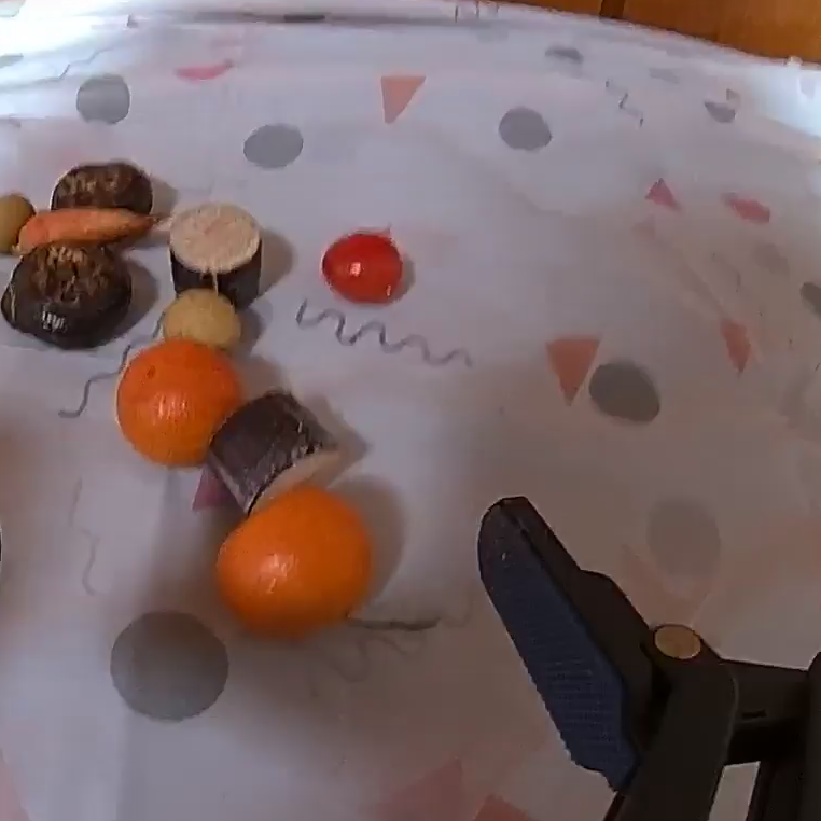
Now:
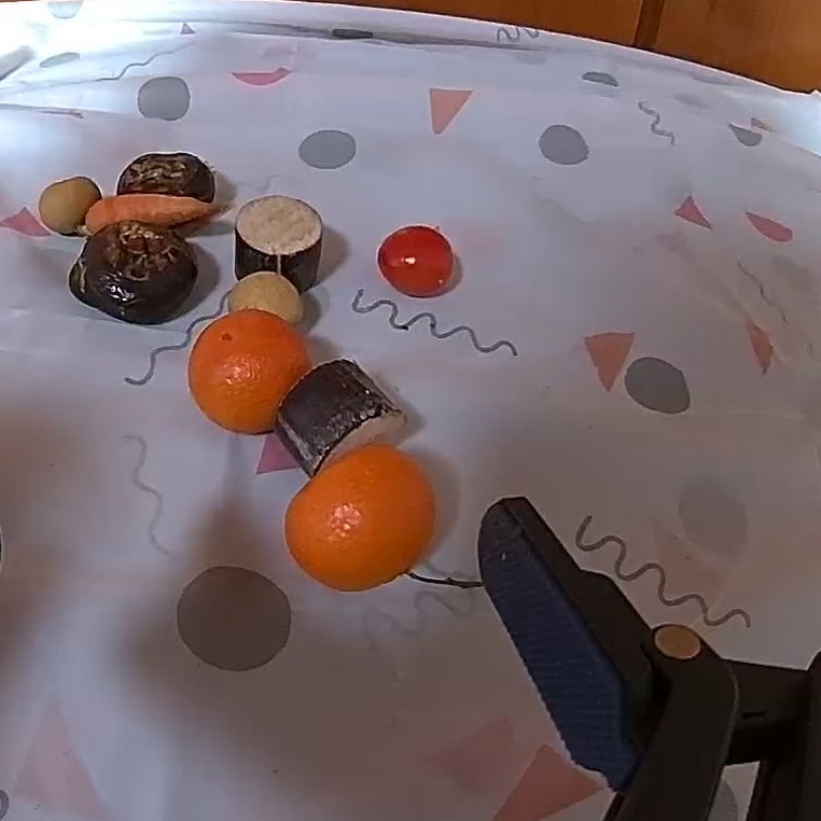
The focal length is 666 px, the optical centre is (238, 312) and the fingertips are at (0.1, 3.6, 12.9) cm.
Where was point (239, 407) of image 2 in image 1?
[169, 445]
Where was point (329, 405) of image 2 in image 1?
[259, 444]
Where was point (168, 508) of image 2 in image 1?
[102, 550]
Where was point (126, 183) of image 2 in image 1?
[60, 197]
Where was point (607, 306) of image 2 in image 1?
[571, 305]
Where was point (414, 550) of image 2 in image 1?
[349, 599]
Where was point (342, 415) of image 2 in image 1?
[272, 454]
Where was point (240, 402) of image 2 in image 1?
[169, 440]
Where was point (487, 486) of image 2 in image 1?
[444, 512]
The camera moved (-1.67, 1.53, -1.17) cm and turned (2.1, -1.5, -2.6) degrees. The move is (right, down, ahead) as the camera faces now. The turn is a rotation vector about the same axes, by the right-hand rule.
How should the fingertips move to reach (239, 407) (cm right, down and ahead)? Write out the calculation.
Match in image 1: (169, 445)
Lens distortion: small
With the camera's turn undone = (169, 445) rotated by (-2.1, 1.5, 2.6) degrees = (180, 467)
Shift in y = 467 - 407 = 60 px
Pixels from centre = 467 - 312 = 155 px
Depth = (focal length * move down - pixels from centre * move ahead) / shift = (666 * 1.53 - 155 * (-1.17)) / 60 = (1018.98 - (-181.35)) / 60 = 1200.33 / 60 = 20.0 cm
Right of the camera = (x - centre x) * depth / focal length = (239 - 238) * 20.0 / 666 = 0.0 cm
Down from the camera = (y - centre y) * depth / focal length = (407 - 312) * 20.0 / 666 = 2.9 cm
From the fingertips = (right, down, depth) - fingertips = (0.0, 2.9, 20.0) - (0.1, 3.6, 12.9) = (-0.1, -0.7, 7.1) cm
Between the fingers? no
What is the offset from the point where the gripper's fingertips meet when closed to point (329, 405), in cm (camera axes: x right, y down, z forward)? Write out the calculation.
Match in image 1: (259, 444)
Lens distortion: small
With the camera's turn undone = (259, 444) rotated by (-2.1, 1.5, 2.6) degrees = (270, 471)
Shift in y = 471 - 405 = 66 px
Pixels from centre = 471 - 312 = 159 px
Depth = (focal length * move down - pixels from centre * move ahead) / shift = (666 * 1.53 - 159 * (-1.17)) / 66 = (1018.98 - (-186.03)) / 66 = 1205.01 / 66 = 18.3 cm
Right of the camera = (x - centre x) * depth / focal length = (329 - 238) * 18.3 / 666 = 2.5 cm
Down from the camera = (y - centre y) * depth / focal length = (405 - 312) * 18.3 / 666 = 2.6 cm
From the fingertips = (right, down, depth) - fingertips = (2.5, 2.6, 18.3) - (0.1, 3.6, 12.9) = (2.4, -1.0, 5.4) cm
Between the fingers? no
